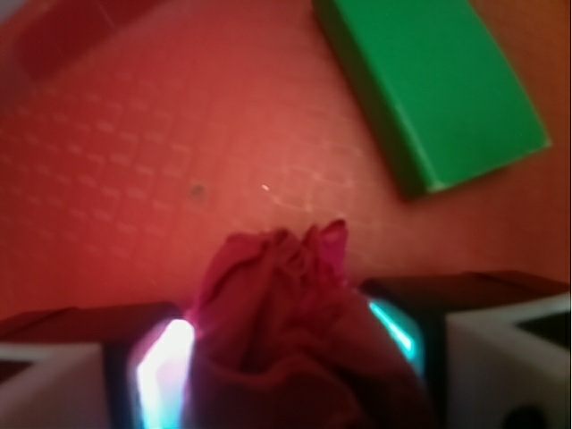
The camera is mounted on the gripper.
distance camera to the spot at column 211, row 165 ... 7.6 cm.
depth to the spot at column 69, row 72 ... 8.2 cm.
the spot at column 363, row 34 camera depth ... 6.1 cm.
